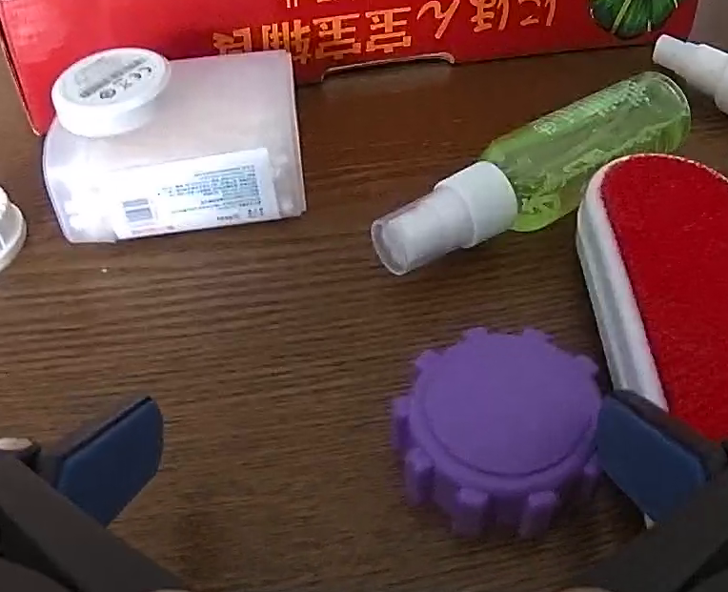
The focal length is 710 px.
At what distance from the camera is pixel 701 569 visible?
0.07 metres

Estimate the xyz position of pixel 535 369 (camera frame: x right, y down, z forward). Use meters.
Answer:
(0.042, 0.018, 0.170)

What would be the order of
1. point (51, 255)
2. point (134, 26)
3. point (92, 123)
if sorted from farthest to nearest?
point (134, 26)
point (51, 255)
point (92, 123)

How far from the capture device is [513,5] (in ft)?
0.95

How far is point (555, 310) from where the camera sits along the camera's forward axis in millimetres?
206

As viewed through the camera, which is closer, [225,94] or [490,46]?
[225,94]

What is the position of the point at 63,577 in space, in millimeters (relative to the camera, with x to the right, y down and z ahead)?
(-32, 30, 67)

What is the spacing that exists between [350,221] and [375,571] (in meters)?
0.12

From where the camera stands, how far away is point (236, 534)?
162 mm

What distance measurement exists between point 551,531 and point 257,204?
133mm

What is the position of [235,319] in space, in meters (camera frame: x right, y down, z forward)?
(-0.038, 0.007, 0.210)

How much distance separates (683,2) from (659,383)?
0.787ft

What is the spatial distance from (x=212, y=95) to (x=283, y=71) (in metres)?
0.03

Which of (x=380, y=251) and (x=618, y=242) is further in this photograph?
(x=380, y=251)

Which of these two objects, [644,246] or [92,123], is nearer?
[644,246]

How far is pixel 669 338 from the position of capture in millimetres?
159

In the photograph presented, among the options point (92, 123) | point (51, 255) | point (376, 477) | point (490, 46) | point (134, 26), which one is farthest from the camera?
point (490, 46)

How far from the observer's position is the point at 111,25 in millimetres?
259

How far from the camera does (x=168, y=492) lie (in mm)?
170

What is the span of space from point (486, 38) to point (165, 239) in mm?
169

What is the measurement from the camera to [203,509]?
0.17 metres

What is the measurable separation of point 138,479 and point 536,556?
3.51 inches

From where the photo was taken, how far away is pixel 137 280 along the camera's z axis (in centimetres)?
22.4
